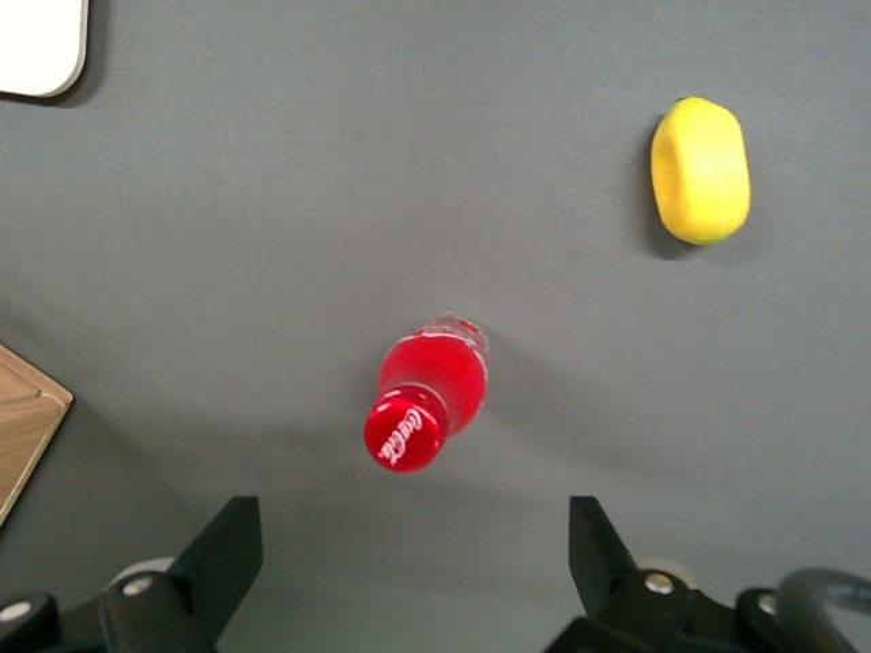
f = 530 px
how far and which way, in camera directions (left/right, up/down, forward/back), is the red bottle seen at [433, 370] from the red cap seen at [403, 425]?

9 millimeters to the right; 14 millimeters up; 39 millimeters forward

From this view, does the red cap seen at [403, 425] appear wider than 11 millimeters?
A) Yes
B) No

A

